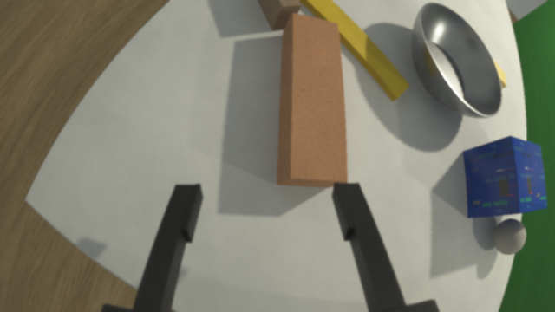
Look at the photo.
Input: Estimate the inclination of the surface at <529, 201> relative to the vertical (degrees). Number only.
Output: 90
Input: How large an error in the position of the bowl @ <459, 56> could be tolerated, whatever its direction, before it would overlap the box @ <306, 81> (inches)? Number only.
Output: 3.2
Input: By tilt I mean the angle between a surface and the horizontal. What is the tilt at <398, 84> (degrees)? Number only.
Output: 0
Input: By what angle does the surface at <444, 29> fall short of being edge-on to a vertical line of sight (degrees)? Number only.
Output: 34
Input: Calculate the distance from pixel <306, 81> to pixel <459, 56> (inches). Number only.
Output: 9.4
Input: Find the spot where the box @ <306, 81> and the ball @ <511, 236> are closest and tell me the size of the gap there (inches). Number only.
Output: 8.6
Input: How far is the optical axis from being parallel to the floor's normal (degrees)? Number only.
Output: 19
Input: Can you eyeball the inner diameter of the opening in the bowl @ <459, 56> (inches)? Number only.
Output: 5.2
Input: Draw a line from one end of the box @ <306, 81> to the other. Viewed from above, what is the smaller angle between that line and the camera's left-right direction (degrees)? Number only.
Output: 88
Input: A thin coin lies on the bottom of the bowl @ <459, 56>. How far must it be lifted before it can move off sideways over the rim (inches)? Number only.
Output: 1.6
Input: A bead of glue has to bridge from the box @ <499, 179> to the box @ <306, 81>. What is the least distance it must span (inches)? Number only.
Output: 6.6
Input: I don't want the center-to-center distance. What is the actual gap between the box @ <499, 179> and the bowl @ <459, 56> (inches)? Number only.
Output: 0.9
